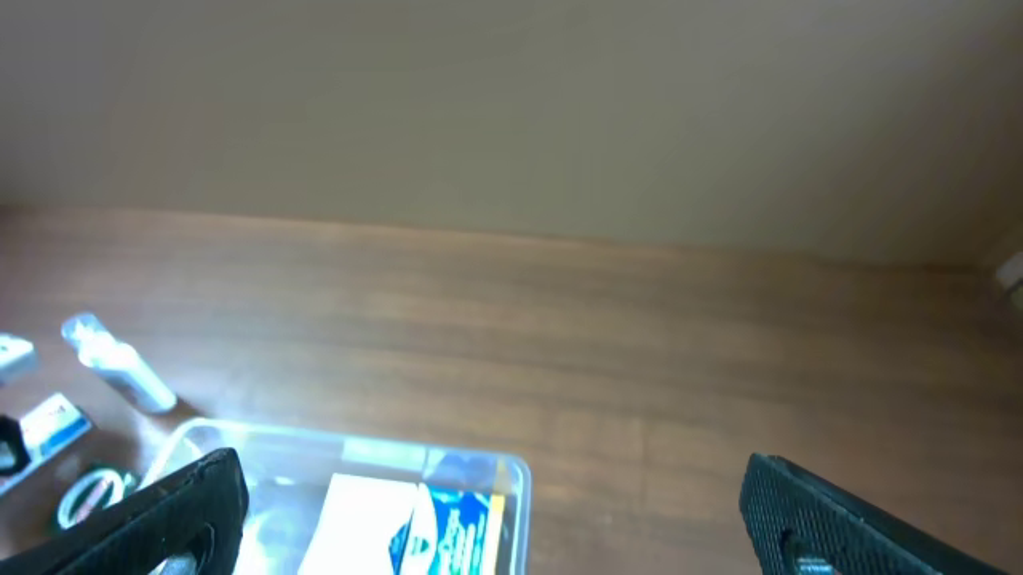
Tell me the x, y and z of the bottle as seen from the camera, in centimetres, with x right, y up, z backward. (-39.0, -7.8, -51.2)
